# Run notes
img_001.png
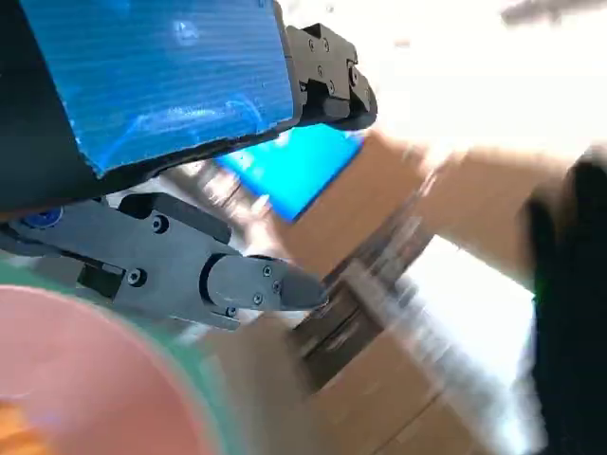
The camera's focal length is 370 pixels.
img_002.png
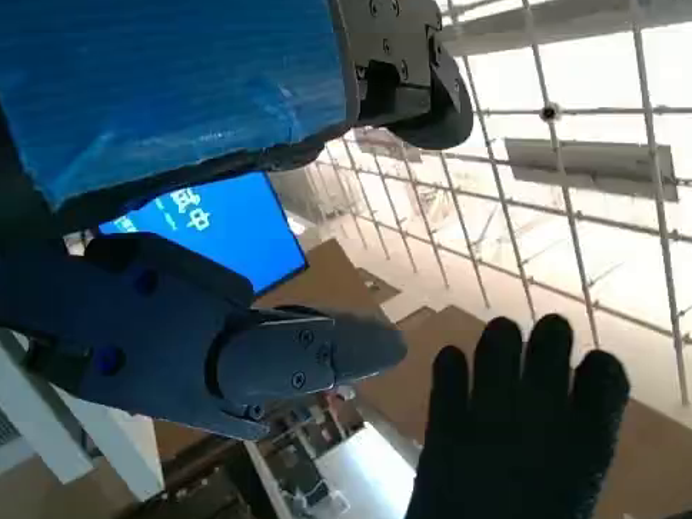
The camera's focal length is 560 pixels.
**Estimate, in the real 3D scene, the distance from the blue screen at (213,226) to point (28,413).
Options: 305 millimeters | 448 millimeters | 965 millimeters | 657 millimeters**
448 millimeters

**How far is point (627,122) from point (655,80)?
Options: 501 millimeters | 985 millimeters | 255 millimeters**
255 millimeters

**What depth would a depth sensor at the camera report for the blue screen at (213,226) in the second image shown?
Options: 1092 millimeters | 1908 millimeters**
1092 millimeters

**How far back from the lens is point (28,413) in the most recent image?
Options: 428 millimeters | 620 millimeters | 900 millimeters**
900 millimeters

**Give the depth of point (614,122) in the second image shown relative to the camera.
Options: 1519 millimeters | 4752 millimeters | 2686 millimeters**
2686 millimeters

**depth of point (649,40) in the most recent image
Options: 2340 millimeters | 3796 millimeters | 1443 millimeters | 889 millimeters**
2340 millimeters

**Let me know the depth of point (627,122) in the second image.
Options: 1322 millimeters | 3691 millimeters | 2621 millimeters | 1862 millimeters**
2621 millimeters

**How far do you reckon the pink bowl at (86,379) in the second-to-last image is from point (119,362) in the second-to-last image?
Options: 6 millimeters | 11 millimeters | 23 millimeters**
23 millimeters

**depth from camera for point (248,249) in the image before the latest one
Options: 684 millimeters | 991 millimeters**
991 millimeters

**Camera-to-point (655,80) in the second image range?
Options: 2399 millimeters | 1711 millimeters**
2399 millimeters

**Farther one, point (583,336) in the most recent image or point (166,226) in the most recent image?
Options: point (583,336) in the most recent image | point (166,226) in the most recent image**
point (583,336) in the most recent image

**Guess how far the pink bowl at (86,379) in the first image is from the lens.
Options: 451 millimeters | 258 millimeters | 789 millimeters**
258 millimeters

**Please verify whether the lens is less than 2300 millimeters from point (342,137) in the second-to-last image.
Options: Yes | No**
Yes

